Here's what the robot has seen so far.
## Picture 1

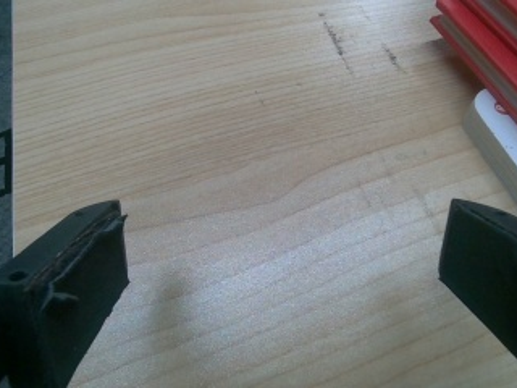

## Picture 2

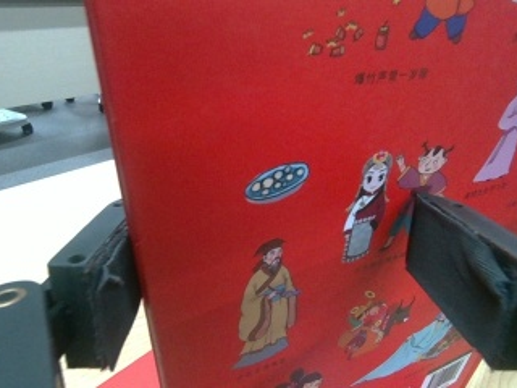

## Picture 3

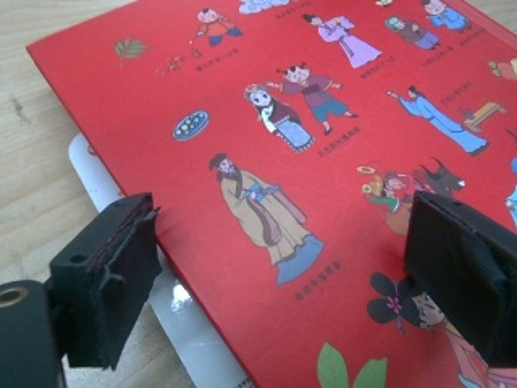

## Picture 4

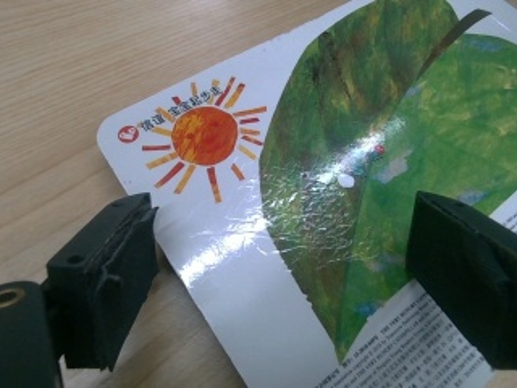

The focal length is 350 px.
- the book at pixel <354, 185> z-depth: 11 cm
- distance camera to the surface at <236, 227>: 10 cm
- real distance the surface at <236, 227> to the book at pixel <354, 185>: 4 cm
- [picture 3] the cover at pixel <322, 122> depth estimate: 11 cm
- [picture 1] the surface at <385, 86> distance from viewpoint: 15 cm
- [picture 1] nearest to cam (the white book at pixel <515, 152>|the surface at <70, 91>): the white book at pixel <515, 152>
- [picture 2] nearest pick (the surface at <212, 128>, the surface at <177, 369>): the surface at <212, 128>
